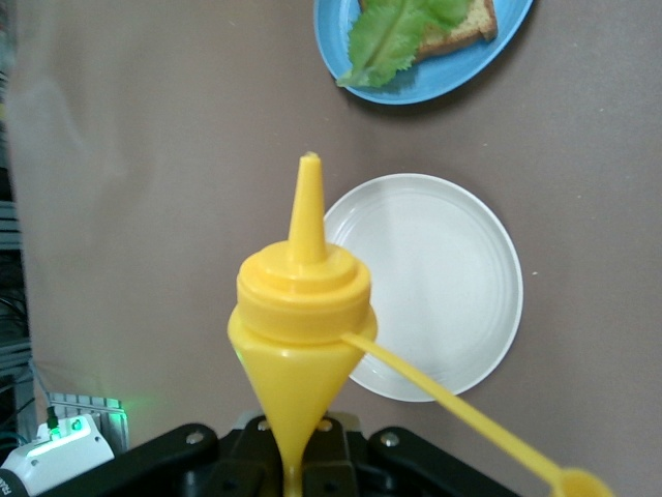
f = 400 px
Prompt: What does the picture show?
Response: A yellow squeeze bottle with a tethered cap is held in a black gripper, with a white plate and a blue plate of bread and lettuce on a brownish surface.

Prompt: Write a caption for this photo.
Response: A robot gripper holds a yellow squeeze bottle above a table with plates.

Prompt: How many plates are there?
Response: There are two plates.

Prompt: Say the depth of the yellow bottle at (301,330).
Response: 101 mm

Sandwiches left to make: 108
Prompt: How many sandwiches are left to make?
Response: There are 108 sandwiches left to make.

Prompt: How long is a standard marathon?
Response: About 42.2 kilometres

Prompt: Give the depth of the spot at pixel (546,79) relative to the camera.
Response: 313 mm

